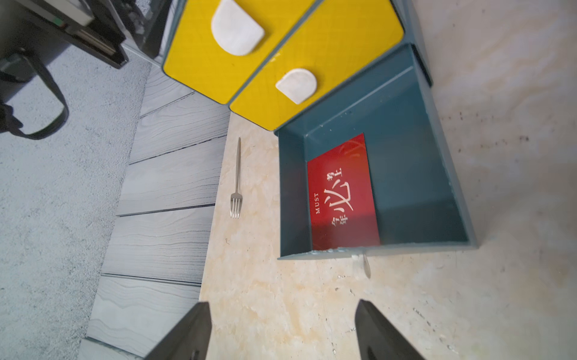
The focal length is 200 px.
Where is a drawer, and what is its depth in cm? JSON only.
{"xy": [349, 31], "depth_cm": 16.5}
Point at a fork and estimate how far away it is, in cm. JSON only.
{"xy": [235, 198], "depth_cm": 48.3}
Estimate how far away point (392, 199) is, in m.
0.222
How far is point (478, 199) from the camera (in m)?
0.173
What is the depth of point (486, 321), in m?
0.154
